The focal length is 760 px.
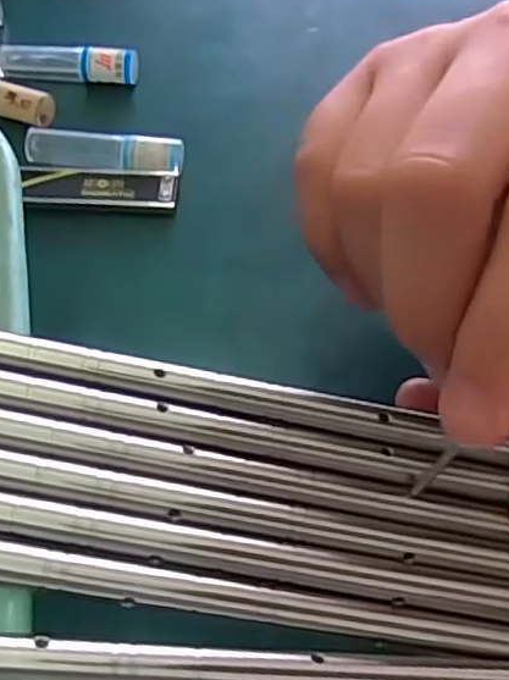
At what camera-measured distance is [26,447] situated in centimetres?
14.2

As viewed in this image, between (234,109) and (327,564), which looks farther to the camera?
(234,109)

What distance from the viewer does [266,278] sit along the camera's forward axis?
0.923 ft

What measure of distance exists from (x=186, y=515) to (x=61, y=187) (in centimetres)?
16.2

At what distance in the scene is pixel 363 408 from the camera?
0.17m

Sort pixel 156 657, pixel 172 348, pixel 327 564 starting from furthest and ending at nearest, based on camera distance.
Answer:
pixel 172 348
pixel 327 564
pixel 156 657

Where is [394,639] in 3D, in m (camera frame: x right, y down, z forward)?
(0.026, 0.056, 0.149)

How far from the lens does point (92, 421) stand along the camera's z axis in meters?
0.15

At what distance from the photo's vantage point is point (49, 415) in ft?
0.48

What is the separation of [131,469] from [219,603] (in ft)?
0.10

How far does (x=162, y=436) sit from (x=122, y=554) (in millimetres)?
25

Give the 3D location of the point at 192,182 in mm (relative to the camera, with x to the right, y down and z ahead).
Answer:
(-24, -58, 277)

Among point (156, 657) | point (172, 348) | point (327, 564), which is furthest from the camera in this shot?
point (172, 348)

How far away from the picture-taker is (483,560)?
0.16 m

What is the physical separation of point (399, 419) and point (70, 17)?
0.837ft

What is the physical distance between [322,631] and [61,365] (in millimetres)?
72

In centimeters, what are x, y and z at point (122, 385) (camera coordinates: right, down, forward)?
(-2.8, 0.9, 15.5)

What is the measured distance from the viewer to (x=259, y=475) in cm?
15.6

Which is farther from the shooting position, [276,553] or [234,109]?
[234,109]

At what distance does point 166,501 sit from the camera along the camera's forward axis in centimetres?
14.6

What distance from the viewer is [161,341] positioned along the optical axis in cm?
27.5

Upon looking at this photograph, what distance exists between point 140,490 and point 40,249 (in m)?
0.14
